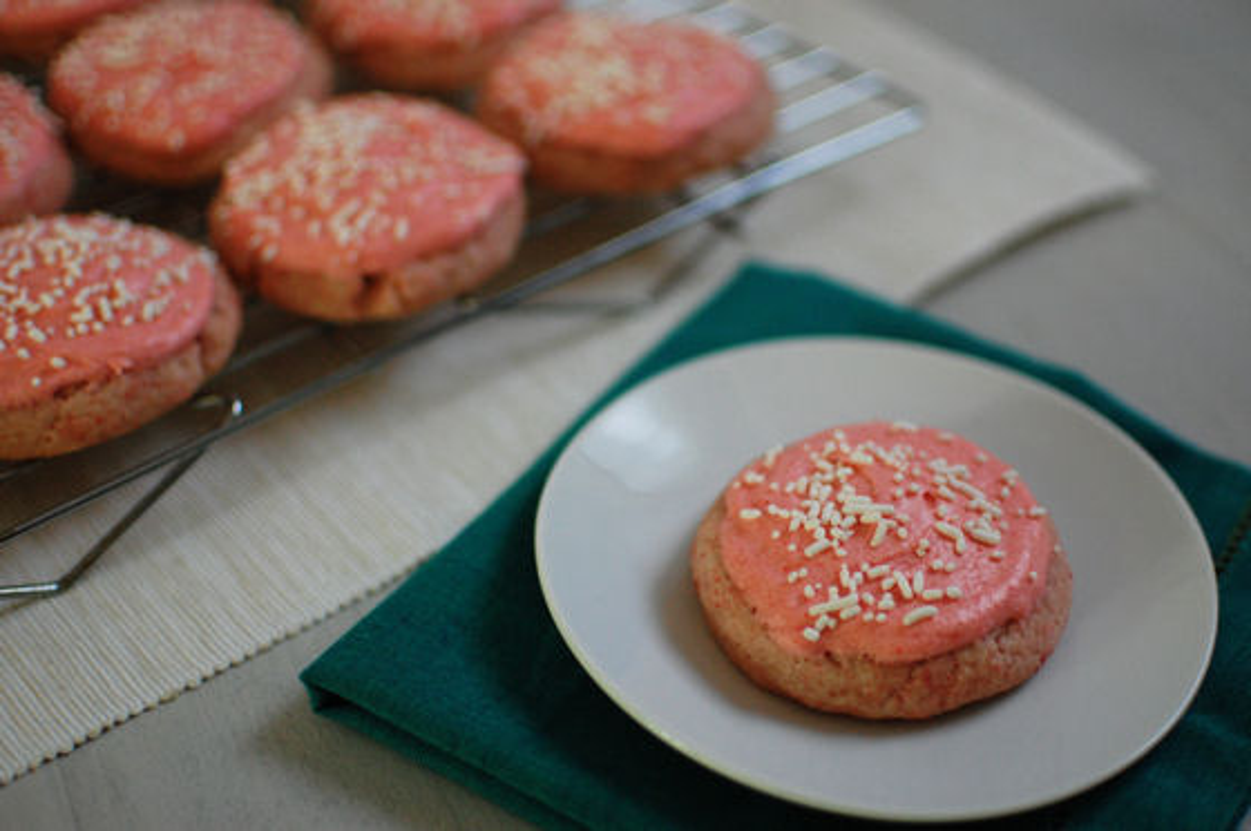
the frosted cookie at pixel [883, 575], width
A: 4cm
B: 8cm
B
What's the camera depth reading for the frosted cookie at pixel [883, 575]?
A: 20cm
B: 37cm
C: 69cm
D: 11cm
B
